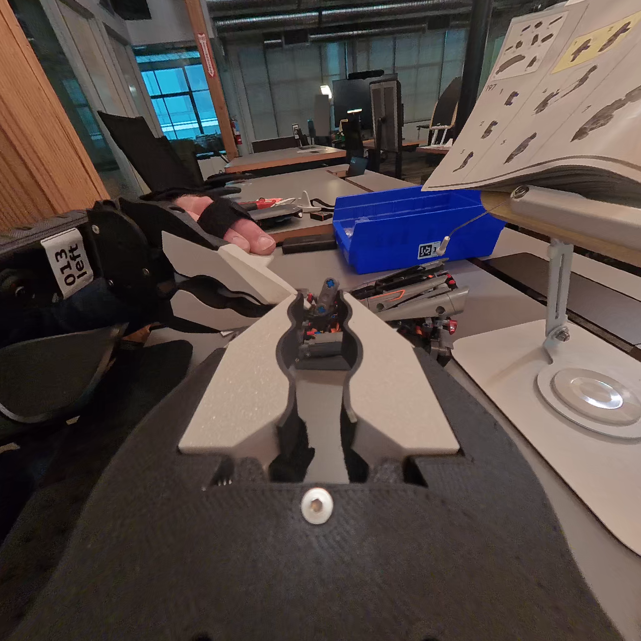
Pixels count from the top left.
hey which is further back, pixel (605, 192) or pixel (298, 369)
(A) pixel (298, 369)
(B) pixel (605, 192)
(A) pixel (298, 369)
How far is pixel (298, 369) from pixel (205, 411)?
(A) 0.16m
(B) 0.75m
(C) 0.45m
(D) 0.26m
(D) 0.26m
Which object has the greater depth, pixel (134, 124) or pixel (621, 159)?
(A) pixel (621, 159)
(B) pixel (134, 124)
(B) pixel (134, 124)
What's the depth of pixel (444, 439) in this frame?
(A) 0.07m
(B) 0.04m
(A) 0.07m
